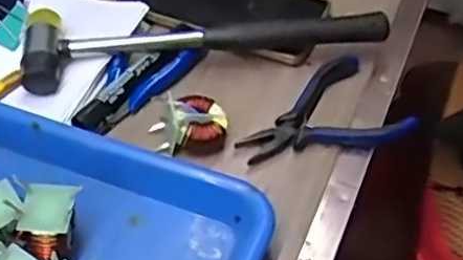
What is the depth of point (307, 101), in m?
0.431
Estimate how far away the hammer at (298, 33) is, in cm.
47.7
